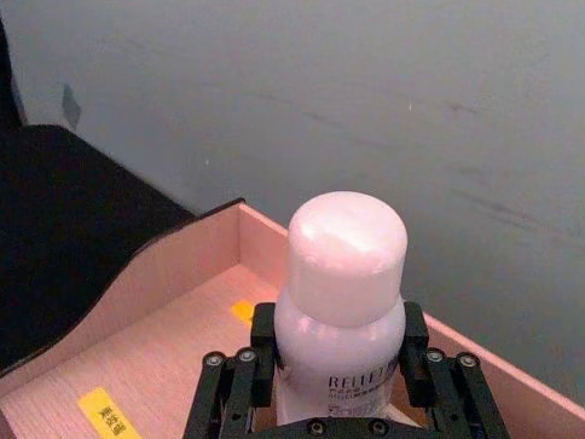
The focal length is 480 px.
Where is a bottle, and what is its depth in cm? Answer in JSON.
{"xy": [340, 306], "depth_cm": 12.9}
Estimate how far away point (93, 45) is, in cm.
61.3
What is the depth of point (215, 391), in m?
0.127
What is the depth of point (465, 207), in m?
0.329
